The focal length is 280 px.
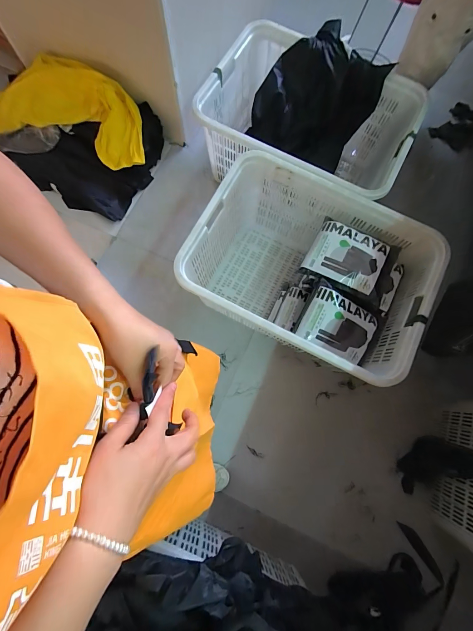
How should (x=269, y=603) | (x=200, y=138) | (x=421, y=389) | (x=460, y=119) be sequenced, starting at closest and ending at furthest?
(x=269, y=603) < (x=421, y=389) < (x=200, y=138) < (x=460, y=119)

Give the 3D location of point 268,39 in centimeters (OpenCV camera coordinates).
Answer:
(13.0, -114.0, 117.3)

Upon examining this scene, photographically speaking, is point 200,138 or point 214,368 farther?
point 200,138

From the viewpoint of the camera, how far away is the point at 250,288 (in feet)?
4.249

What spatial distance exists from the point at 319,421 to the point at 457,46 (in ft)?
5.023

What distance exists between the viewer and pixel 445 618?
3.507 feet

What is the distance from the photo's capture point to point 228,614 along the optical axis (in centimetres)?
63.5

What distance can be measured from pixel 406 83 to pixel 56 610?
65.78 inches

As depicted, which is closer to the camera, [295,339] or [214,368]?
[214,368]

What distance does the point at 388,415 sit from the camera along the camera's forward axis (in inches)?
46.45

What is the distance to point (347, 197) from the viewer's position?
3.351 ft

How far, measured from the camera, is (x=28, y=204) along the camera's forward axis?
26.2 centimetres

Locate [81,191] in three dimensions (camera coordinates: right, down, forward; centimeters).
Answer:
(-70.8, -56.5, 129.9)

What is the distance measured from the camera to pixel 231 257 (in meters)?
1.315

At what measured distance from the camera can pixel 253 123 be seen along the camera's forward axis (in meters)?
1.185

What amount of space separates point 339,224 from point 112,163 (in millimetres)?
1013

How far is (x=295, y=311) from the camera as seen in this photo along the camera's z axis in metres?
1.140

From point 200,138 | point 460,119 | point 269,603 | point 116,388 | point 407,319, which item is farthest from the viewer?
point 460,119

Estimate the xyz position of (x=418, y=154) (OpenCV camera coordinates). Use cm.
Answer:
(105.5, -93.2, 164.6)

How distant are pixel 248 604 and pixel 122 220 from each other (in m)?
1.411

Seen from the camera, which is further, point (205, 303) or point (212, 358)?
point (205, 303)

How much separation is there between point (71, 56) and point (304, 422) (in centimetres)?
184.3

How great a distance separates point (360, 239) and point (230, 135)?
1.982 feet
